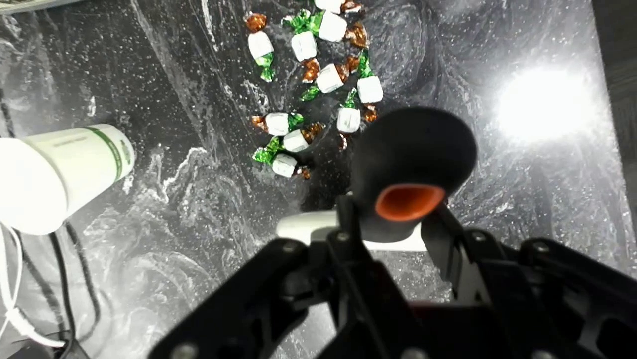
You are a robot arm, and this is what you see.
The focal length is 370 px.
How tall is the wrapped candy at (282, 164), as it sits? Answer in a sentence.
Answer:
It's 1.5 centimeters tall.
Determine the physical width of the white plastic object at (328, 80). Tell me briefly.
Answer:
About 2.2 centimeters.
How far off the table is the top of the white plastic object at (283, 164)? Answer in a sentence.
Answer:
Its top is 1.5 centimeters up.
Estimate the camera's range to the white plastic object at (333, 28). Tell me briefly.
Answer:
30.8 centimeters or so.
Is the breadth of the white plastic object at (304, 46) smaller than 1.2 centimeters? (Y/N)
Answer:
N.
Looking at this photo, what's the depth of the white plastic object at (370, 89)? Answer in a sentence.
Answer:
It's about 32.1 centimeters away.
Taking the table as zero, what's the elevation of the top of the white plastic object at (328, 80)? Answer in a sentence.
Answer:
It reaches 1.6 centimeters.
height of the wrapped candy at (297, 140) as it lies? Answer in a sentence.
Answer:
I'd say 1.8 centimeters.
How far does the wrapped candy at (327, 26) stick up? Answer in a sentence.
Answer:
It stands 1.5 centimeters high.
